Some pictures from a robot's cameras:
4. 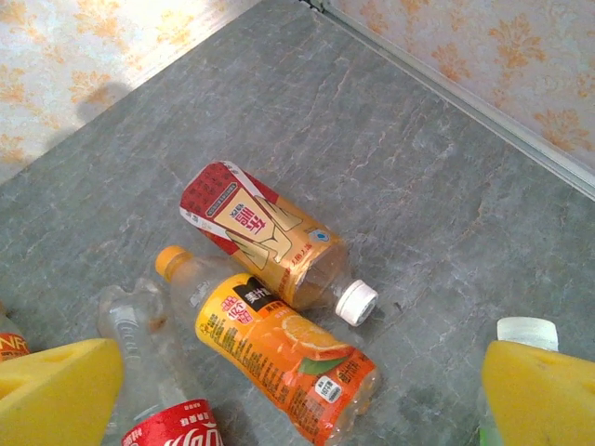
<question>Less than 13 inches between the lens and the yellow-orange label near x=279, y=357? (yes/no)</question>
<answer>yes</answer>
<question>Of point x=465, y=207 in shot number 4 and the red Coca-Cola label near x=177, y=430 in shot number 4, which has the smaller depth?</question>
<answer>the red Coca-Cola label near x=177, y=430 in shot number 4</answer>
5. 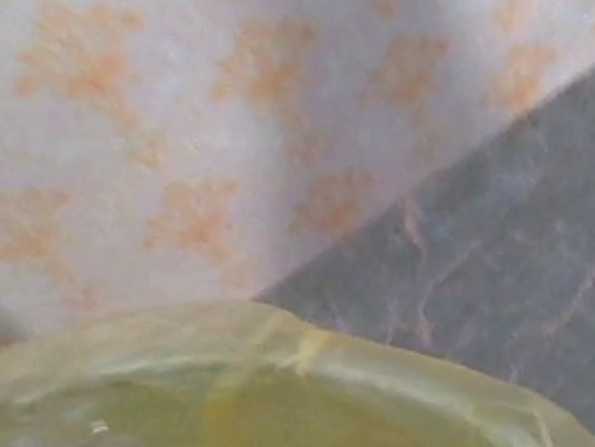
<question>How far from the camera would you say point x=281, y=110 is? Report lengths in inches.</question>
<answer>18.4 inches</answer>
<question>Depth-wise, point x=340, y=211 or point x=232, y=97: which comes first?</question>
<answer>point x=232, y=97</answer>
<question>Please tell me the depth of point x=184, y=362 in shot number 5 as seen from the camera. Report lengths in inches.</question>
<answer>8.5 inches</answer>
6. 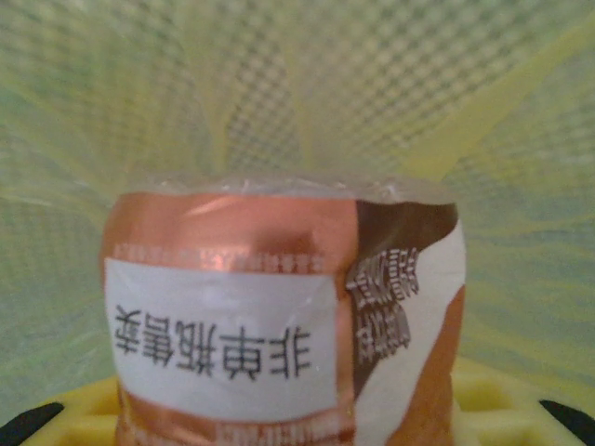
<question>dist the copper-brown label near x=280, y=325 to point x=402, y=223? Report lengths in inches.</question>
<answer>1.1 inches</answer>
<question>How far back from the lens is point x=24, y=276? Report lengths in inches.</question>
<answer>4.0 inches</answer>
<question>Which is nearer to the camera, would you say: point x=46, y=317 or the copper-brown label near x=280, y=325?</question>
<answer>the copper-brown label near x=280, y=325</answer>
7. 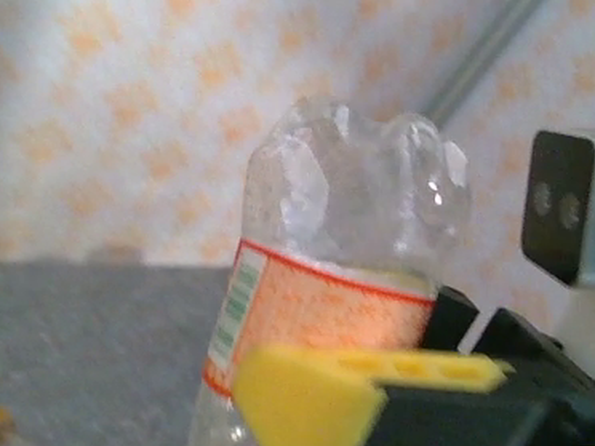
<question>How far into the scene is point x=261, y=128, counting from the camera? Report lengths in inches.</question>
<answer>29.1 inches</answer>
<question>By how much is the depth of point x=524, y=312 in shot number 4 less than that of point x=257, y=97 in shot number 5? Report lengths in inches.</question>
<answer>7.6 inches</answer>
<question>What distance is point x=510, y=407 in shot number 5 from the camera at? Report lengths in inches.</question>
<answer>7.3 inches</answer>
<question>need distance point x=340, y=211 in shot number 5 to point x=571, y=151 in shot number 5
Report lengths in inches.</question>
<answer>6.0 inches</answer>
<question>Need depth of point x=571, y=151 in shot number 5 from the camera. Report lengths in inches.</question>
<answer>21.6 inches</answer>
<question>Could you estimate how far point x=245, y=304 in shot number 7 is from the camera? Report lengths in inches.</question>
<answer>6.6 inches</answer>
